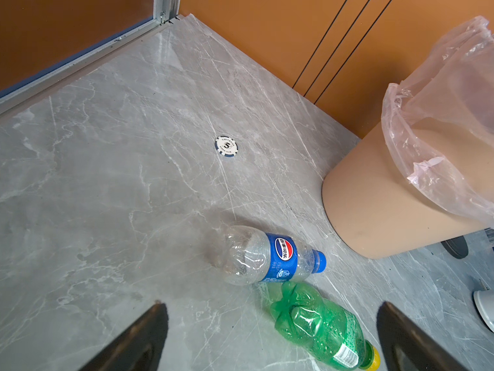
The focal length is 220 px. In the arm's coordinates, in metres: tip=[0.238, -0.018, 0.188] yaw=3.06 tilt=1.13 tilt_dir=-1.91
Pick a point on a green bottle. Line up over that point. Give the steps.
Green bottle: pixel (320, 330)
Spot straight below the gripper: (187, 337)
Error right in the image ≈ 0.122 m
Error up in the image ≈ 0.005 m
Image right, in the arm's axes = (cos(yaw), sin(yaw)) = (cos(3.06), sin(3.06)) = (-0.997, 0.082)
Image up, in the arm's axes = (-sin(yaw), cos(yaw)) = (-0.082, -0.997)
Move = error right × image right + error up × image up = 0.122 × (-0.997, 0.082) + 0.005 × (-0.082, -0.997) = (-0.122, 0.005) m
New position = tip + move = (0.238, -0.018) + (-0.122, 0.005) = (0.116, -0.013) m
Length of the move = √((-0.122)² + 0.005²) = 0.122 m
Lined up before moving (within 0.02 m)? 0.122 ≥ 0.02, so no
